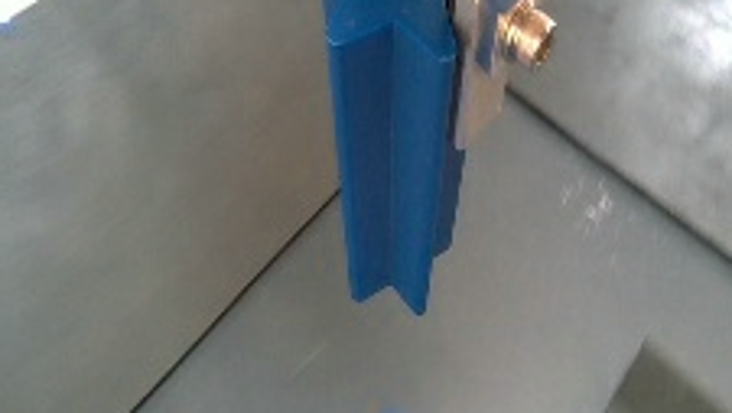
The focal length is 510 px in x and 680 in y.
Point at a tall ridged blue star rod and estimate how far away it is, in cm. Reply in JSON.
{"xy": [392, 53], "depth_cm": 13.1}
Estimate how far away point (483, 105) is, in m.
0.139
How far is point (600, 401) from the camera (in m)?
0.370
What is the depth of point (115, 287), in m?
0.352
